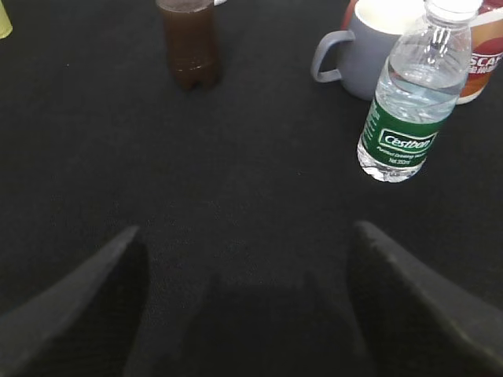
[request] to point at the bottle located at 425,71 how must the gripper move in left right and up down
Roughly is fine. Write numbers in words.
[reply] Right by one hundred twenty-five millimetres, then up by twenty-seven millimetres
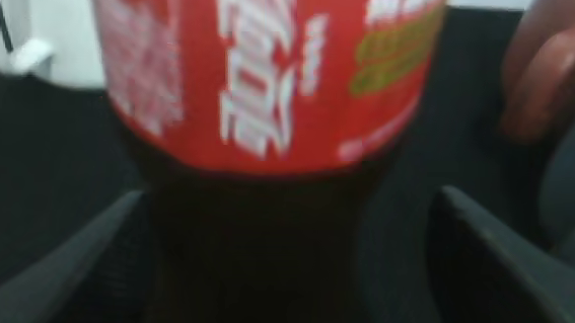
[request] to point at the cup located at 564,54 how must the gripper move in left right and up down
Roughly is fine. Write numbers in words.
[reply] Right by one hundred fourteen millimetres, then up by fourteen millimetres
